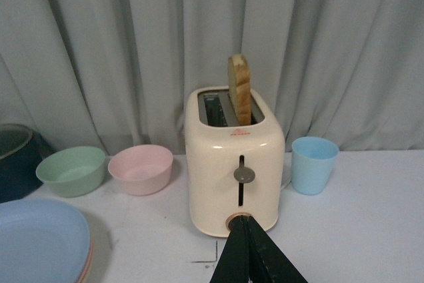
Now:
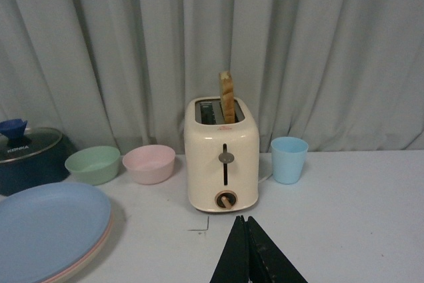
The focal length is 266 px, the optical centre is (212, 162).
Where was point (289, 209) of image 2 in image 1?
[317, 230]
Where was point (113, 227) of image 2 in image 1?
[95, 258]
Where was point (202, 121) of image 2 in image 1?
[208, 122]
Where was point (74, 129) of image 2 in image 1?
[48, 127]
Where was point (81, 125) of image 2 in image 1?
[56, 122]
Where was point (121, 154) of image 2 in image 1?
[108, 155]
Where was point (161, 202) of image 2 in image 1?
[157, 221]
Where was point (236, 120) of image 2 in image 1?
[253, 120]
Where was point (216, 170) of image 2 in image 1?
[229, 188]
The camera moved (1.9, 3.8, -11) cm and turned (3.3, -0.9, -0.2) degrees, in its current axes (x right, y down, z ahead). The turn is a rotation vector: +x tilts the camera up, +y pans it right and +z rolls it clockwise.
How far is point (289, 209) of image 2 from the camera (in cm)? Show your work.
In image 1: (317, 230)
Lens distortion: small
With the camera's turn undone = (317, 230) rotated by (-3.3, 0.9, 0.2) degrees = (323, 247)
Parallax in y = 247 - 209 = 38 px
Pixels from centre = 247 - 162 = 85 px
Depth = (focal length × move down - pixels from centre × move ahead) / parallax = (266 × 3.8 - 85 × (-11)) / 38 = (1010.8 - (-935)) / 38 = 1945.8 / 38 = 51.2 cm
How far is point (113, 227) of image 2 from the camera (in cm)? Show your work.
In image 1: (95, 258)
Lens distortion: small
With the camera's turn undone = (95, 258) rotated by (-3.3, 0.9, 0.2) degrees = (97, 275)
Parallax in y = 275 - 227 = 48 px
Pixels from centre = 275 - 162 = 113 px
Depth = (focal length × move down - pixels from centre × move ahead) / parallax = (266 × 3.8 - 113 × (-11)) / 48 = (1010.8 - (-1243)) / 48 = 2253.8 / 48 = 47.0 cm
